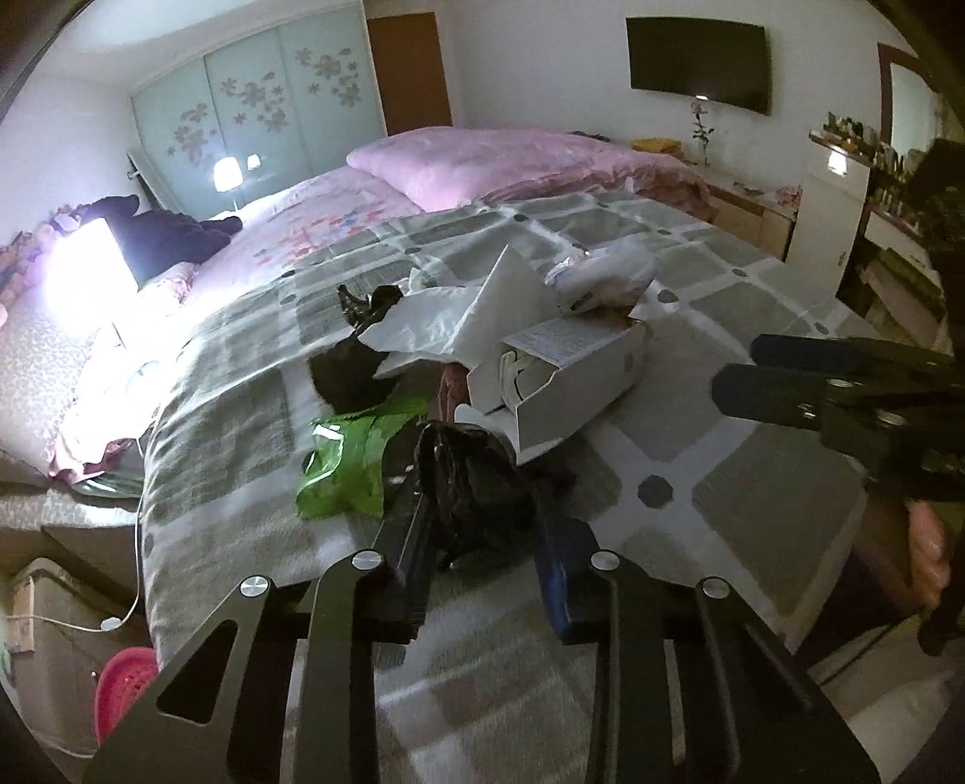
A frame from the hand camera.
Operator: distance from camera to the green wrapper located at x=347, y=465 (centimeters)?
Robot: It's roughly 14.5 centimeters from the lens.
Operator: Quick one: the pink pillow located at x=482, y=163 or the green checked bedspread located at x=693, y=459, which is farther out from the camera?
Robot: Farther: the pink pillow
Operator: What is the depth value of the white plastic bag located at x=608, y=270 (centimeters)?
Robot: I'd estimate 15.9 centimeters.
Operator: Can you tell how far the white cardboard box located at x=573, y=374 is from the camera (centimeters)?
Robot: It's about 14.2 centimeters away.
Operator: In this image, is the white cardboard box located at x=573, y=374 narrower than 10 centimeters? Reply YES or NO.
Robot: YES
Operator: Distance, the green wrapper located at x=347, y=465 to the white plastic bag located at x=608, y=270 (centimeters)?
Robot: Around 14.4 centimeters, point to point.
